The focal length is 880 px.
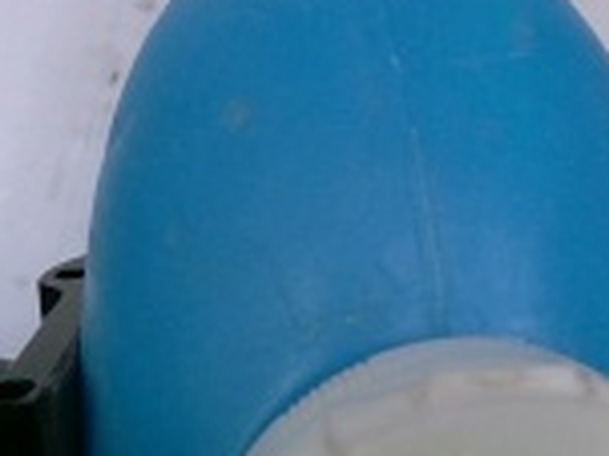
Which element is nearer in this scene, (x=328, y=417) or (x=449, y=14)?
(x=328, y=417)

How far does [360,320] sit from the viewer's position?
75mm

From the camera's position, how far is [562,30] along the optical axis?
0.315 feet

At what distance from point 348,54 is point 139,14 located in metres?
0.293

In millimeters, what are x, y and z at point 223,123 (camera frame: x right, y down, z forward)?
(-8, -10, 86)

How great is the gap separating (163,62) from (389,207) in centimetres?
3.2

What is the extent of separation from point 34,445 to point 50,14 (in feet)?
1.022

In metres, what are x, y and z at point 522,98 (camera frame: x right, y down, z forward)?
(0.021, -0.012, 0.087)

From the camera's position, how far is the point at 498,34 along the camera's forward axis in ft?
0.298

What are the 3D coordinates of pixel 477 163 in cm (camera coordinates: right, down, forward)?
(1.6, -0.6, 8.2)

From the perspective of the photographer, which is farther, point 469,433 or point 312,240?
point 312,240

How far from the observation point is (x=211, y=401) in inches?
3.01

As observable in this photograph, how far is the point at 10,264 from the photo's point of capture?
14.50 inches

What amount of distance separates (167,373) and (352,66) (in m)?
0.034

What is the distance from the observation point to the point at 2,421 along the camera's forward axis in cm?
7.9

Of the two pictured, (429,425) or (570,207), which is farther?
(570,207)

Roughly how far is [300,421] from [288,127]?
0.102 ft

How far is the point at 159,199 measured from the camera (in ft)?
0.280

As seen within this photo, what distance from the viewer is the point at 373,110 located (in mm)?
84

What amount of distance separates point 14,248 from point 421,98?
1.030 feet

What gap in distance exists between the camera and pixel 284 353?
0.248ft
